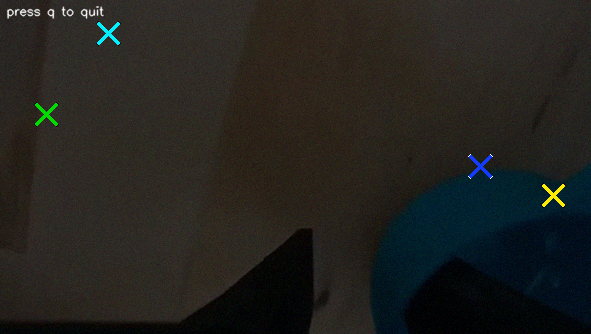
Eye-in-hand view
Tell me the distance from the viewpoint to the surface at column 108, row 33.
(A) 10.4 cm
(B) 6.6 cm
A

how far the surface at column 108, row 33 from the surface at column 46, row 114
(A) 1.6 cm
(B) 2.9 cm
B

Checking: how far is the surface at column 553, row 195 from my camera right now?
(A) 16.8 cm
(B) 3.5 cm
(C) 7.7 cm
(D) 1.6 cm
C

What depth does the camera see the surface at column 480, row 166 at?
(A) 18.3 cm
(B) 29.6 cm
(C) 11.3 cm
C

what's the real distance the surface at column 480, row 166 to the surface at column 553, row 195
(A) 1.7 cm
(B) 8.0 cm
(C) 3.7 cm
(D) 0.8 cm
C

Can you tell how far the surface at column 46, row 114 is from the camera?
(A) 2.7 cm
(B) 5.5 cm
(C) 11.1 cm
C

